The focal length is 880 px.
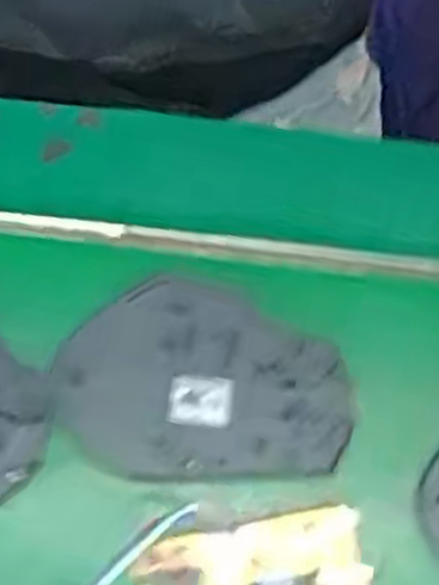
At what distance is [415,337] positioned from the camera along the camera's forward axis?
14.44 inches

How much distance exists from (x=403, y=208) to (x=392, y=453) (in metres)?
0.10

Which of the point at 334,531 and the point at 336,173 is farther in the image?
the point at 336,173

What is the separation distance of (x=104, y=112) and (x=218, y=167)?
5.4 cm

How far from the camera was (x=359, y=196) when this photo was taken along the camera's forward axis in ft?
1.26

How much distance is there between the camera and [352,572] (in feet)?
1.11

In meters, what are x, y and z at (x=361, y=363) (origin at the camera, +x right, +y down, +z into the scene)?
(0.054, 0.026, 0.359)

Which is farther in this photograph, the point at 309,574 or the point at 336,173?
the point at 336,173

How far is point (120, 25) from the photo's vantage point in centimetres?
35.2

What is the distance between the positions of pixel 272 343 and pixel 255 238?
0.04m

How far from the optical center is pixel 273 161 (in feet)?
1.24

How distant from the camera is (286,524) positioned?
0.34 meters

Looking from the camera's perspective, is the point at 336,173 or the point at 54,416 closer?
the point at 54,416

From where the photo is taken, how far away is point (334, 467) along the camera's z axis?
34.8cm

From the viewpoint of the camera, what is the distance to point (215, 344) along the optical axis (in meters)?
0.35

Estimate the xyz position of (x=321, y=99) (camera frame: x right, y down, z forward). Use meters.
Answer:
(0.061, -0.116, 0.530)

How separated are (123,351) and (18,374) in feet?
0.14

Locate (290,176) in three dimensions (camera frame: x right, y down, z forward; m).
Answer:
(0.030, -0.050, 0.379)

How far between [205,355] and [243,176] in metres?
0.08

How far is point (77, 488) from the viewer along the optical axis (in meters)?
0.33

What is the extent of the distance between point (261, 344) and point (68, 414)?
7.9 centimetres
